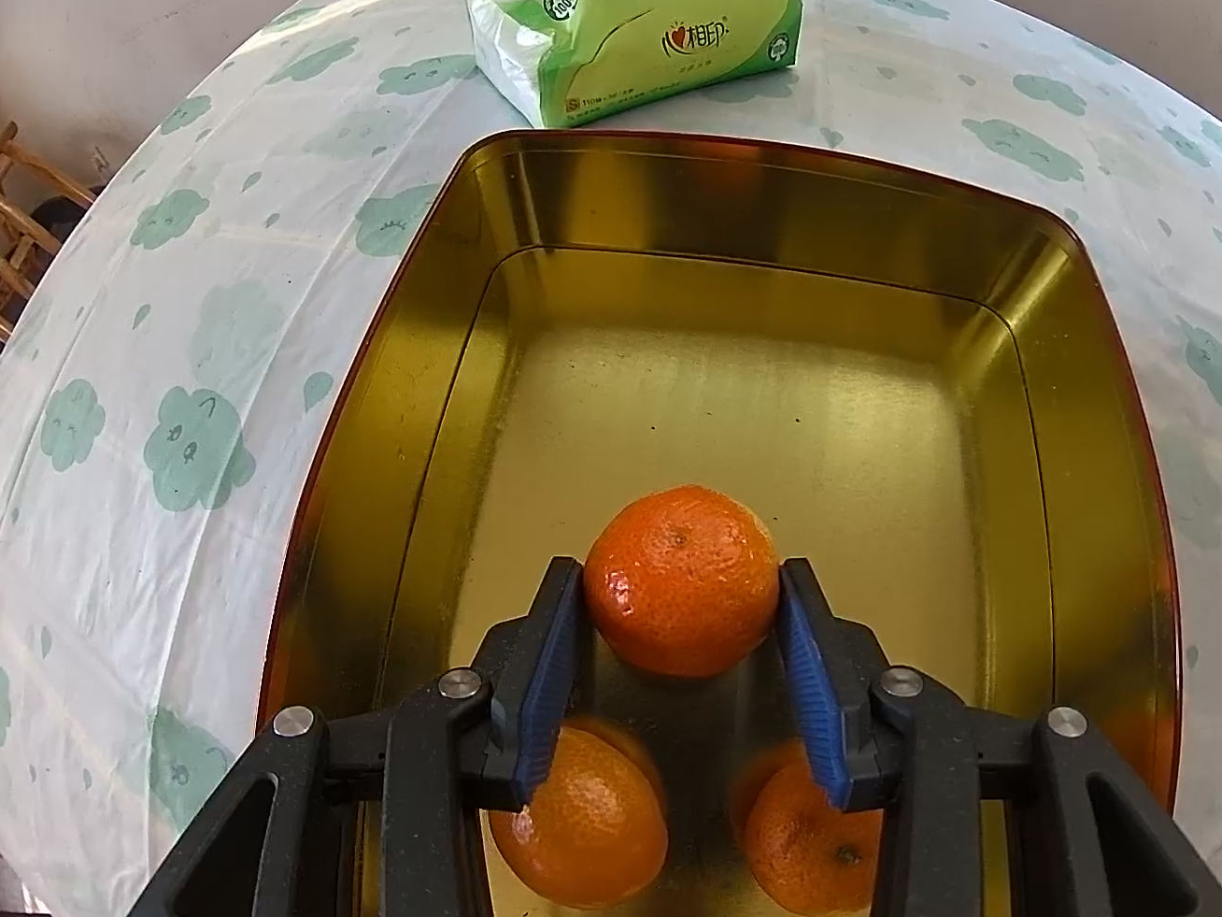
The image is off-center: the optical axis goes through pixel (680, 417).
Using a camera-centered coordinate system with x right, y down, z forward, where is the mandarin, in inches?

0.0, 1.1, 4.0

